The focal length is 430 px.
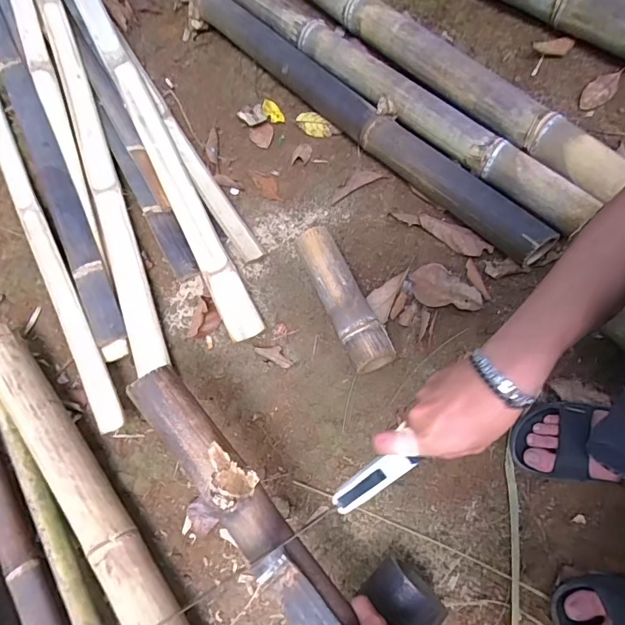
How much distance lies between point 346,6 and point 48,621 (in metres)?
1.146

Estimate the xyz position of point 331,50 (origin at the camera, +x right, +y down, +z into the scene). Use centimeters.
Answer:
(4.0, -50.1, 85.8)

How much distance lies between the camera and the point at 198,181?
2.775 feet

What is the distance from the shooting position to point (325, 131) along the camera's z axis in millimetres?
874

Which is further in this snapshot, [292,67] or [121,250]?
[292,67]

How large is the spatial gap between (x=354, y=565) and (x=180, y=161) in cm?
76.7

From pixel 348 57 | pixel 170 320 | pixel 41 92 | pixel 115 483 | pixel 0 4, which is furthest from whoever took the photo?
pixel 0 4

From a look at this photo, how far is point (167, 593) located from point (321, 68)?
0.917 m

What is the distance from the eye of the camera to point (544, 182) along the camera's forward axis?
66.3 cm

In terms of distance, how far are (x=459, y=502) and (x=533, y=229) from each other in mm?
420

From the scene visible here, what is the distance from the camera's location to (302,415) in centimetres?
66.2

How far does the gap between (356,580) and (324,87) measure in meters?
0.839

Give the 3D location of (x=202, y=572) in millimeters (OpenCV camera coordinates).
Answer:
(-157, 375, 612)

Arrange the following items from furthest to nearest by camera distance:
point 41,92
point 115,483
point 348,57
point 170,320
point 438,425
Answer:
point 41,92, point 348,57, point 170,320, point 115,483, point 438,425

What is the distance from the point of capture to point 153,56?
1037mm

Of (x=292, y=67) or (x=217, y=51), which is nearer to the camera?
(x=292, y=67)

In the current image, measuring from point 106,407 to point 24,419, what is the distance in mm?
109

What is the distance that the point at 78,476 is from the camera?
615 mm

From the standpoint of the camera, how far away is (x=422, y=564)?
0.557 m

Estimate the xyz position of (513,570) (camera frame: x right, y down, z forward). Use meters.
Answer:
(0.260, 0.334, 0.527)

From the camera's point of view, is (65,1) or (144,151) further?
(65,1)

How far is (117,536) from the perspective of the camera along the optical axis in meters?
0.586

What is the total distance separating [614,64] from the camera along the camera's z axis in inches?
29.51
